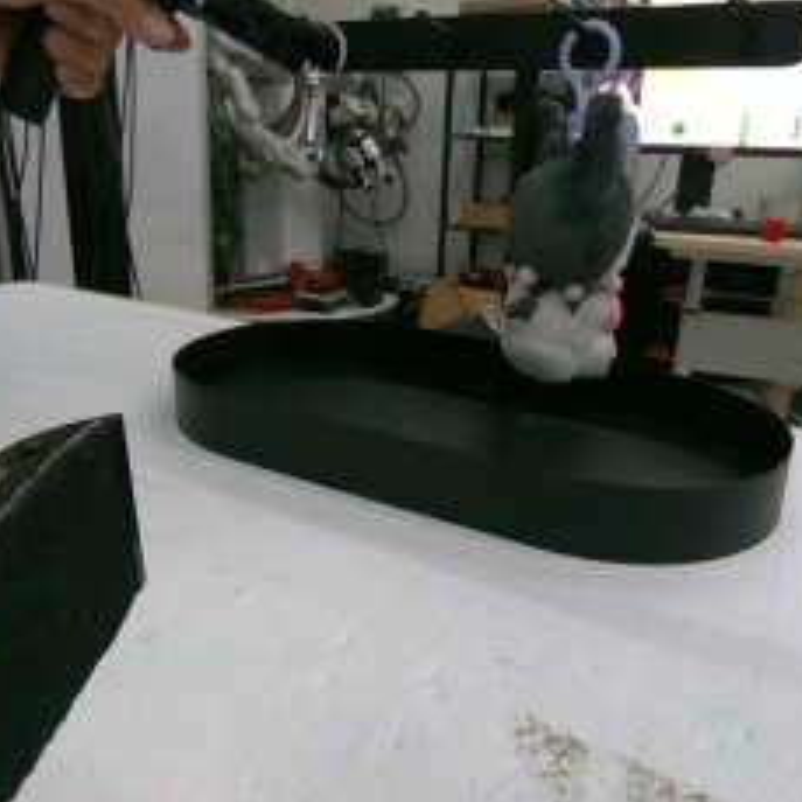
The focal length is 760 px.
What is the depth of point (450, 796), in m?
0.17
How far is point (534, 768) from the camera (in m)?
0.17
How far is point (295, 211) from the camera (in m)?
3.29
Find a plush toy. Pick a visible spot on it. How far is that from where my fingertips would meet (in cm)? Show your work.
Where the fingertips would meet: pixel (477, 456), depth ≈ 11.2 cm
Plush toy: pixel (572, 218), depth ≈ 33.1 cm
Ahead = object depth - fingertip depth = 33.1 - 11.2 = 21.9 cm
Right of the fingertips ≈ 5.9 cm
Down from the fingertips ≈ -9.0 cm
Distance = √(ahead² + right² + down²) = √(21.9² + 5.9² + (-9.0)²) = 24.4 cm
